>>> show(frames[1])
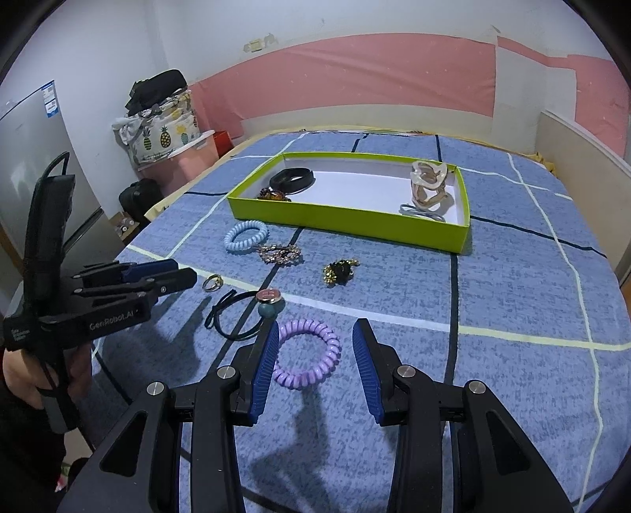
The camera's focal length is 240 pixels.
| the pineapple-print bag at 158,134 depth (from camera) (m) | 1.03 |
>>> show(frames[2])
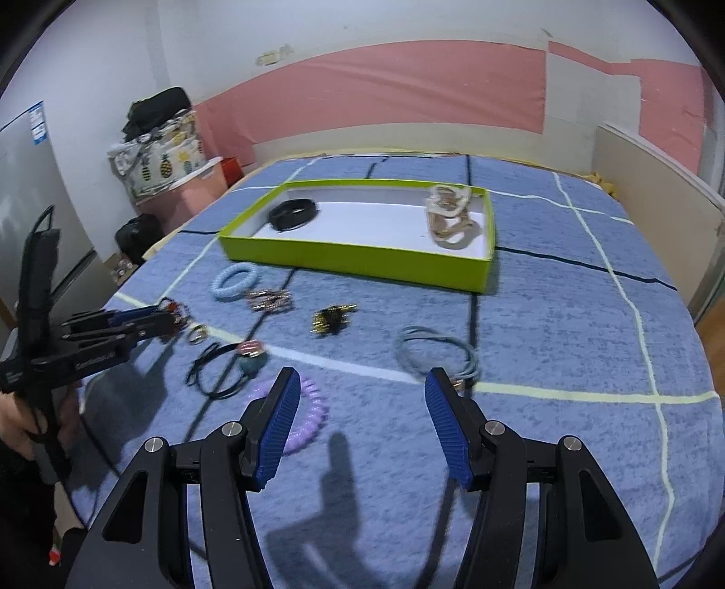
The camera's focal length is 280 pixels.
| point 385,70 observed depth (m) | 1.02 |
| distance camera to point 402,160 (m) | 0.45 |
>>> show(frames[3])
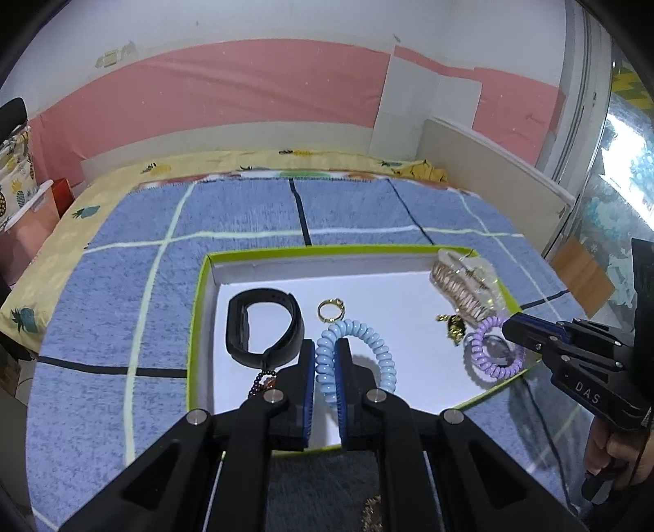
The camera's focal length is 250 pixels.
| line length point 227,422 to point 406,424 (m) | 0.06 |
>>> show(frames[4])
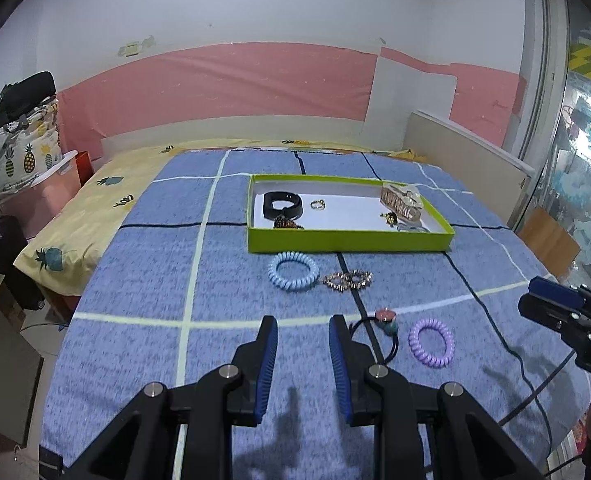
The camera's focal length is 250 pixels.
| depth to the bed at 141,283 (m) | 0.23 |
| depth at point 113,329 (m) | 0.18 |
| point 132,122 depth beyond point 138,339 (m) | 1.04 |
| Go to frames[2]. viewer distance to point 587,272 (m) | 0.21 |
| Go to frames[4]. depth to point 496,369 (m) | 0.17 |
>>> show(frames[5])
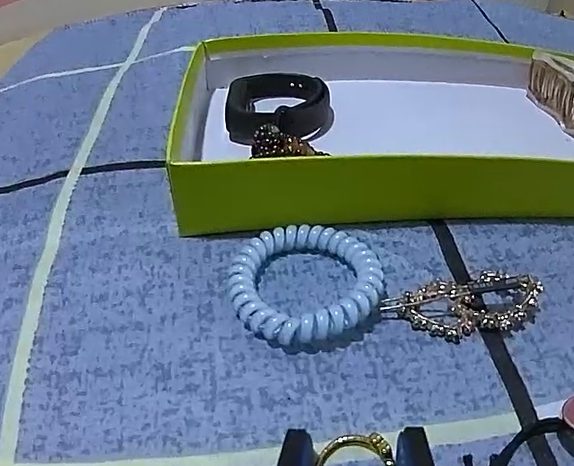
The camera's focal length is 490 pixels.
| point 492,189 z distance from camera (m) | 0.18 |
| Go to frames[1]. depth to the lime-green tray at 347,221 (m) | 0.23 |
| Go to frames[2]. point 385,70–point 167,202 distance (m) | 1.32 |
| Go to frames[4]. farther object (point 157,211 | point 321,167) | point 321,167 |
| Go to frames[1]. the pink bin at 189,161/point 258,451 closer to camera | point 258,451 |
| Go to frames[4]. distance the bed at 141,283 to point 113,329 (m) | 0.06 |
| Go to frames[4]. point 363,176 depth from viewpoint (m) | 0.49 |
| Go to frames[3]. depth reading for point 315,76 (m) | 0.92 |
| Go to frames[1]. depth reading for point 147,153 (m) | 1.10 |
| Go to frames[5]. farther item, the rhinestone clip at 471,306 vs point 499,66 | point 499,66 |
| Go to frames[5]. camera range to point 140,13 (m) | 0.46 |
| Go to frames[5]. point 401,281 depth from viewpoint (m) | 0.17 |
